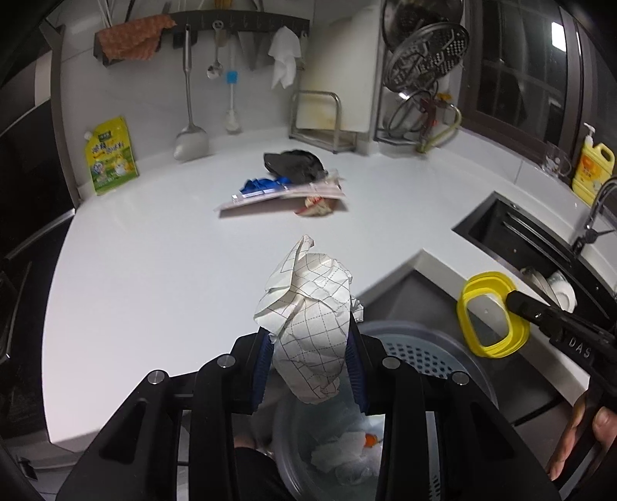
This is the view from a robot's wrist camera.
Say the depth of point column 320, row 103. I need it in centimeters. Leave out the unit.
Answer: 55.2
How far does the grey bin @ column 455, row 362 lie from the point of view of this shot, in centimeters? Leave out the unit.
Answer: 25.1
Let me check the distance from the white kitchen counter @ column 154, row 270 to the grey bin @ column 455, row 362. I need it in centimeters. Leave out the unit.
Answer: 39.6
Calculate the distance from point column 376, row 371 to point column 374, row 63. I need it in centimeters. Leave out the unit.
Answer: 61.2
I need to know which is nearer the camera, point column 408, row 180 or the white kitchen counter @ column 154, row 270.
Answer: white kitchen counter @ column 154, row 270
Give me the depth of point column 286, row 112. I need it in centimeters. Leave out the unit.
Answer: 65.6
